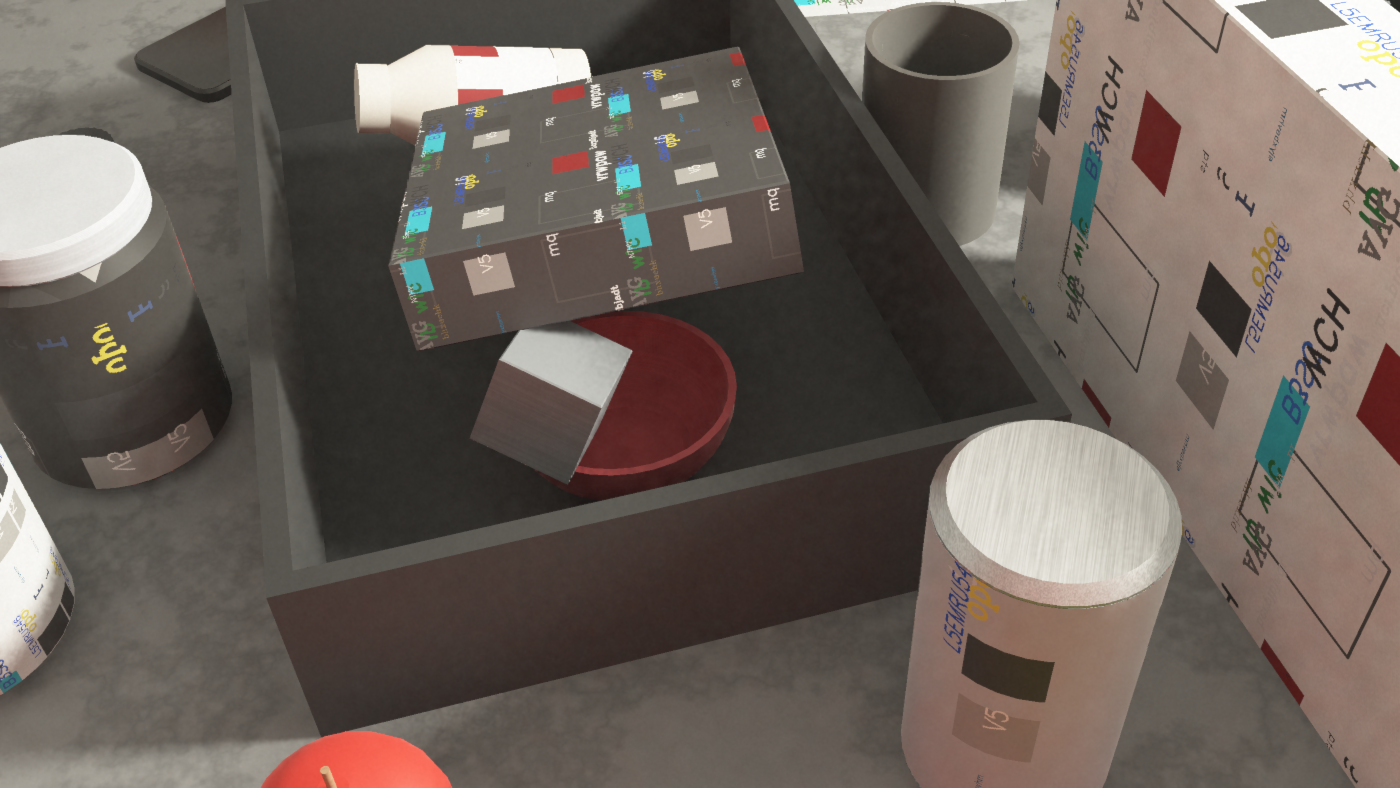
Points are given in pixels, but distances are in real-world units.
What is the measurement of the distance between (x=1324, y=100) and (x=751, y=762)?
26.3cm

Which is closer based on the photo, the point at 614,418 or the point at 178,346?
the point at 178,346

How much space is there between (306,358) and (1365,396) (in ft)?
1.346

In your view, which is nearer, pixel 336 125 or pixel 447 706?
pixel 447 706

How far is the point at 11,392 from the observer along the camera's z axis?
0.517 meters

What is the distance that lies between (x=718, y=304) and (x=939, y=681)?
0.255 metres

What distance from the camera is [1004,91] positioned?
60.2cm

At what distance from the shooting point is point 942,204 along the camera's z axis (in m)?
0.629

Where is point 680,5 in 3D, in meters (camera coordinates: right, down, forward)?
(-0.010, -0.205, 0.743)

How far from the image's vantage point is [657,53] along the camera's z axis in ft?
2.489

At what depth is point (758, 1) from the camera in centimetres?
69.5

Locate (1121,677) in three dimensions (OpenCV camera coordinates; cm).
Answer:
(11.5, 7.7, 38.5)

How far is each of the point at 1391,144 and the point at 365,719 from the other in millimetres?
355

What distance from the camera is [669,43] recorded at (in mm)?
757

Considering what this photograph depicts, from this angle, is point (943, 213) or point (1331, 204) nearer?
point (1331, 204)

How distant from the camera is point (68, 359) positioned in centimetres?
50.1

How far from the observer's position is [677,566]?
46.0 cm
